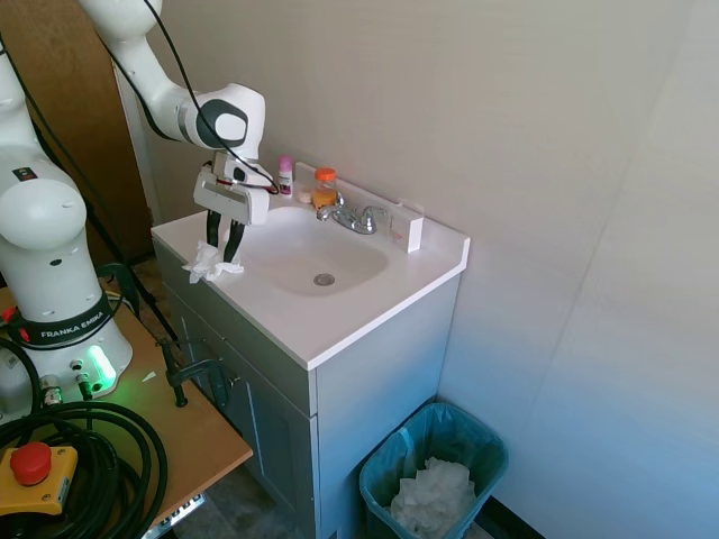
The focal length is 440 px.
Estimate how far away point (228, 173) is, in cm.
85.7
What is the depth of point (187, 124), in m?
0.767
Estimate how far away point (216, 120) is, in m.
0.765
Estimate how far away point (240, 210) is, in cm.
87.2
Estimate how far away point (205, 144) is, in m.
0.783
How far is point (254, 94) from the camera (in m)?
0.841
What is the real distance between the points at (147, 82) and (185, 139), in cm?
10.9
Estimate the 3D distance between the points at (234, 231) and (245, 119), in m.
0.222
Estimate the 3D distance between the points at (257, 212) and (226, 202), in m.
0.084
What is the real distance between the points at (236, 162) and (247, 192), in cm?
6.7
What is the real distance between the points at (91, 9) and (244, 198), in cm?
37.0
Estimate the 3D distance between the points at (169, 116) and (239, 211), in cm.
20.8
